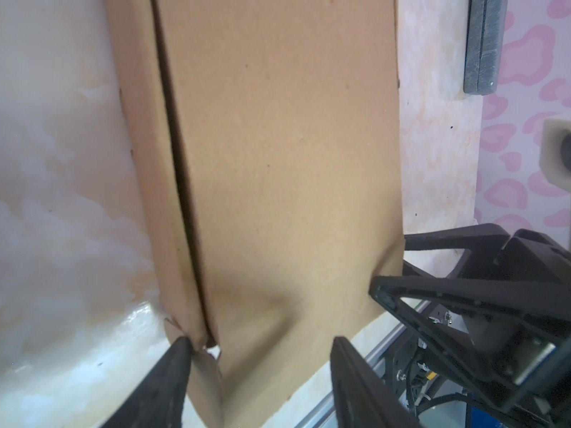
Operator: what is distance of the surface at (x=445, y=302) to the camera
(Unit: millimeters)
Robot: It's about 139 millimetres away.
Operator: From the viewpoint of this shot, is the surface at (x=363, y=223) under 70 millimetres away? (Y/N)
Robot: N
Operator: ok so the surface at (x=460, y=341) and the surface at (x=111, y=265), which one is further away from the camera in this shot
Robot: The surface at (x=460, y=341) sits farther back.
Operator: Ranking the surface at (x=221, y=309) and the surface at (x=363, y=395) by distance from the camera, which comes out farther?
Robot: I think the surface at (x=221, y=309).
Operator: Tell me the distance from the viewpoint to the surface at (x=142, y=216). (Unit: millimeters)
Robot: Approximately 112 millimetres.
